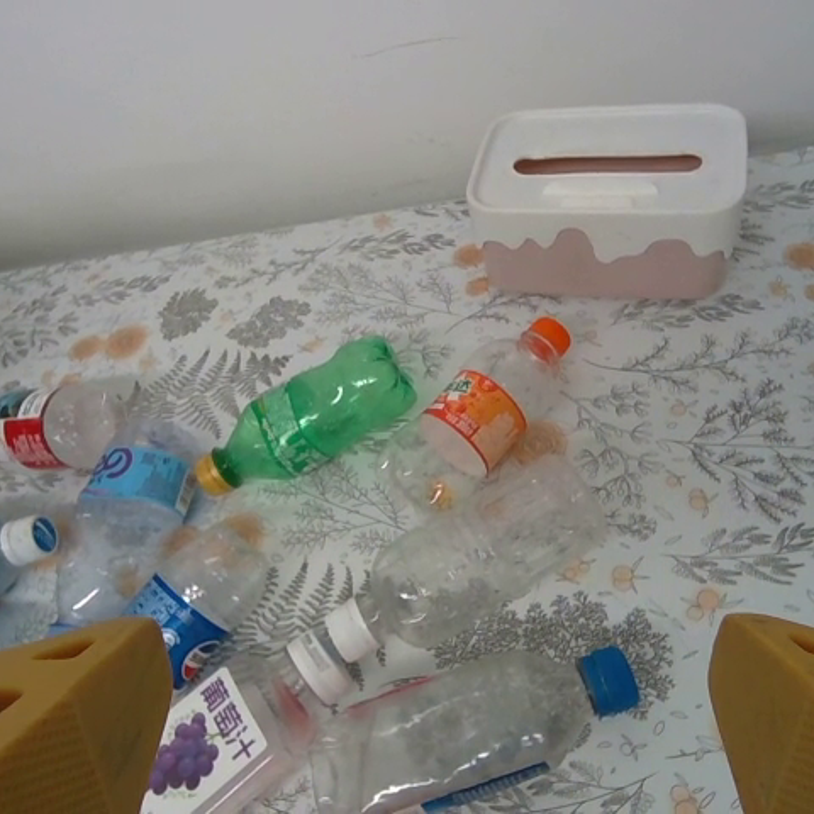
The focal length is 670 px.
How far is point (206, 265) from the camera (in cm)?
64.2
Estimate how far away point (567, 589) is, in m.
0.392
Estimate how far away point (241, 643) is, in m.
0.413
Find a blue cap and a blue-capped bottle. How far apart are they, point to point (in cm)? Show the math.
Blue cap: pixel (606, 669), depth: about 32.4 cm
Blue-capped bottle: pixel (446, 741), depth: about 31.6 cm
Gap in the image plane: about 8.4 cm
Depth gap = 32.4 - 31.6 = 0.8 cm
Straight-line distance = sqrt(gap in the image plane^2 + depth gap^2) = sqrt(8.4^2 + 0.8^2) = 8.4 cm
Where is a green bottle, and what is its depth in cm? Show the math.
Location: (307, 419)
Opposite edges: (200, 484), (400, 364)
Size in the image = sqrt((400 - 200)^2 + (484 - 364)^2) = 233 px
True size: about 16.0 cm
Distance from the camera = focal length * true size / size in the image = 670 * 16.0 / 233 = 46.0 cm
